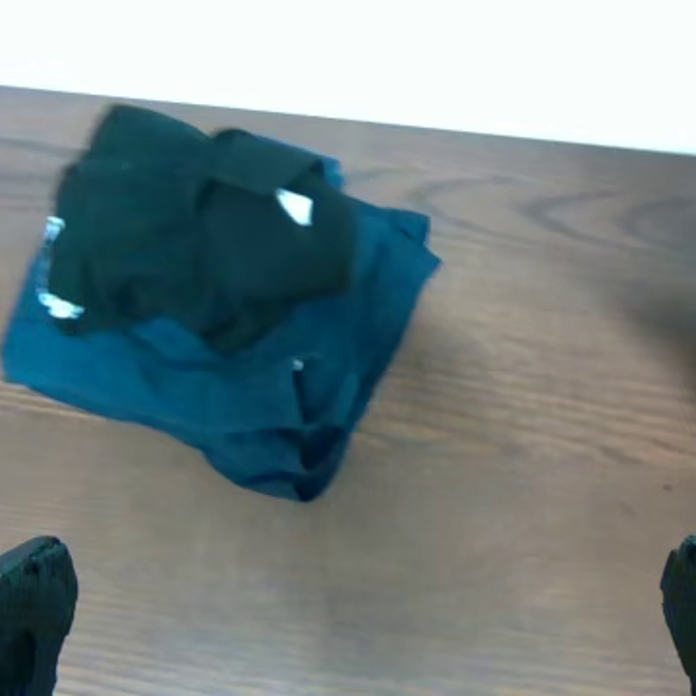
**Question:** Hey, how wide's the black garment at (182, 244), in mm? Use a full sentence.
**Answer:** The black garment at (182, 244) is approximately 205 millimetres in width.

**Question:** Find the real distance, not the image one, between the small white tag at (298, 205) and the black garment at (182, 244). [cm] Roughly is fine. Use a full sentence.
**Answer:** The estimated distance from the black garment at (182, 244) to the small white tag at (298, 205) is 9 centimetres.

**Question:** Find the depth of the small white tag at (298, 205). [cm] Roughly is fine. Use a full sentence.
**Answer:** From the viewpoint of this photo, the small white tag at (298, 205) is 46 centimetres away.

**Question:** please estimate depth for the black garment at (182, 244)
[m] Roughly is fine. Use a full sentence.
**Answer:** The black garment at (182, 244) has a depth from the camera of 0.41 metres.

